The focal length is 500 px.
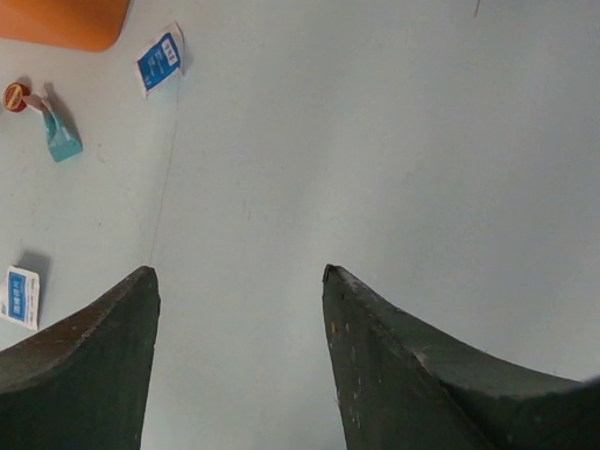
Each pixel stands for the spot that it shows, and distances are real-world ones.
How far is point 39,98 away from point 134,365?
38.0 cm

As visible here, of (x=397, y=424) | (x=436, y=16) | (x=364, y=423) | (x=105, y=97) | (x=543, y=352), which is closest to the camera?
(x=397, y=424)

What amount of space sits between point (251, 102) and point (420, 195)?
13.2 cm

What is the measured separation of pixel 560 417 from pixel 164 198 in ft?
1.121

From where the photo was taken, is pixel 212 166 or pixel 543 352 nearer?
pixel 543 352

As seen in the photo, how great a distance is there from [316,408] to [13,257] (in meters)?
0.286

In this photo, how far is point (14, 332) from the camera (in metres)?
0.399

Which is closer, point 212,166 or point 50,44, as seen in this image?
point 212,166

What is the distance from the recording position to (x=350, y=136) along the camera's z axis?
1.063 ft

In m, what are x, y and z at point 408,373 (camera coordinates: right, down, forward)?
(0.016, 0.022, 0.076)

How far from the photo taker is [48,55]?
1.372ft

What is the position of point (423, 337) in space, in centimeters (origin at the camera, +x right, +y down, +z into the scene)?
(2.2, 2.1, 9.5)

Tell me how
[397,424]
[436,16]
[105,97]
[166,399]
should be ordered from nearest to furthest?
[397,424] < [436,16] < [166,399] < [105,97]

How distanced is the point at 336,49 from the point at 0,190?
316mm

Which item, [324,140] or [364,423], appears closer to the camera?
[364,423]

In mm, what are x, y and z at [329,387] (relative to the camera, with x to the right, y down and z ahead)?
(17, 100, 312)

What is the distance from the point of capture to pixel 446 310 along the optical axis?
11.65 inches

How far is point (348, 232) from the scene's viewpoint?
318 mm

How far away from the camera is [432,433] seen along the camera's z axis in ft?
0.219

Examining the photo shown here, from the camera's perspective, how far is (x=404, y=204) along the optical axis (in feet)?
1.015

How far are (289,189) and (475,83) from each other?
0.419 feet

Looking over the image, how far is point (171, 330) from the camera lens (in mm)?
351

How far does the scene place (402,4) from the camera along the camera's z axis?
32.2 centimetres
